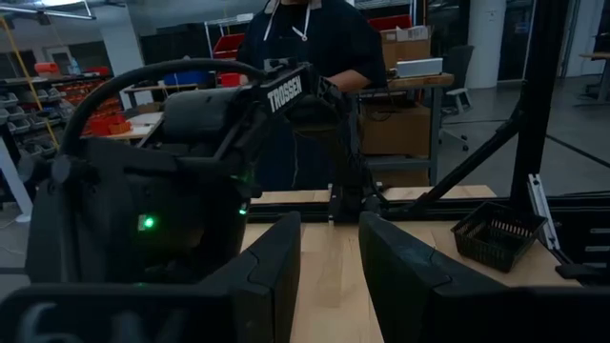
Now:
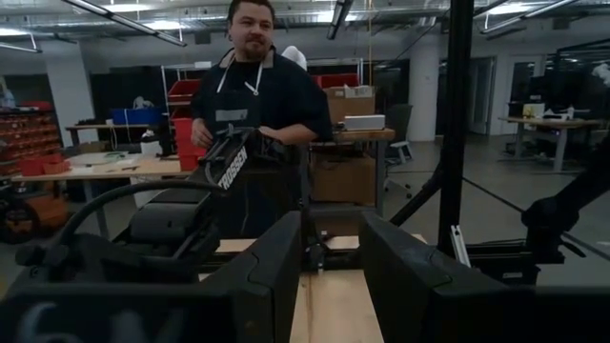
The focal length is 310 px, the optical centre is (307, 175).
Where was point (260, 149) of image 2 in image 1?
[316, 90]
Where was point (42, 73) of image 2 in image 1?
[99, 40]
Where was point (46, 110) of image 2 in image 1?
[105, 74]
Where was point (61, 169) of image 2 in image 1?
[124, 129]
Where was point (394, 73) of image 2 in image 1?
[450, 12]
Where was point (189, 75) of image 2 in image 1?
[232, 30]
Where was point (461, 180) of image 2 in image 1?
[547, 121]
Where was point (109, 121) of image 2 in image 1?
[160, 82]
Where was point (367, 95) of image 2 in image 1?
[422, 37]
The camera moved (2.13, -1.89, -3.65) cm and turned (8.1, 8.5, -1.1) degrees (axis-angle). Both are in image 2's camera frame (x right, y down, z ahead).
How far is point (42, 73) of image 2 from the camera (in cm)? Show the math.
Match in image 1: (99, 40)
Lens distortion: small
With the camera's turn undone = (99, 40) rotated by (-8.1, -8.5, 1.1) degrees = (41, 72)
Parallax in x = 41 - 42 = -1 px, too small to triangulate
Depth by eye ≈ 502.9 cm
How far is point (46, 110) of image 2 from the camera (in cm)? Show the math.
Match in image 1: (105, 74)
Lens distortion: small
With the camera's turn undone = (105, 74) rotated by (-8.1, -8.5, 1.1) degrees = (44, 107)
Parallax in y = 107 - 110 = -3 px, too small to triangulate
Depth by eye ≈ 429.4 cm
